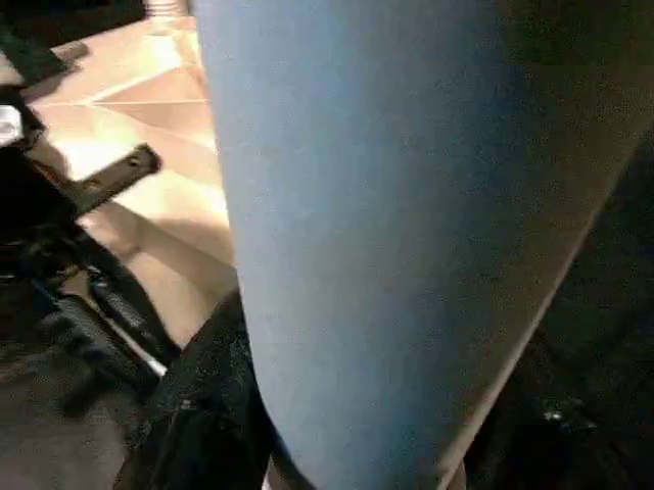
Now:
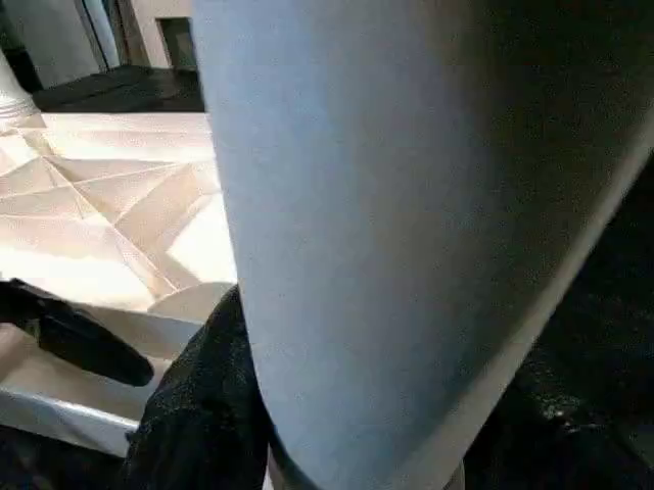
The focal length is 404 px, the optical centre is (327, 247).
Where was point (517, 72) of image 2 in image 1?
on the gripper
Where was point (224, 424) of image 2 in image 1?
on the gripper
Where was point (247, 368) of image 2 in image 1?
on the gripper
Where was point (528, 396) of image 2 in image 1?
on the gripper
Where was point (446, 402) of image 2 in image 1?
on the gripper
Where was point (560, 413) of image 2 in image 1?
on the gripper
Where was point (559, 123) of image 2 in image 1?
on the gripper
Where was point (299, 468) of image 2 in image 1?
on the gripper
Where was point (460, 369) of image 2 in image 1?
on the gripper
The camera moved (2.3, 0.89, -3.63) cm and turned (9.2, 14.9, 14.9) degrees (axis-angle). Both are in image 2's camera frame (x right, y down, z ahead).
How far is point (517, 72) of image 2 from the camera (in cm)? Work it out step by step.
Match in image 1: it moves with the camera, so can't triangulate
Depth ≈ 3.5 cm
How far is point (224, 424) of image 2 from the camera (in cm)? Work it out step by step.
Match in image 1: it moves with the camera, so can't triangulate
Depth ≈ 6.3 cm
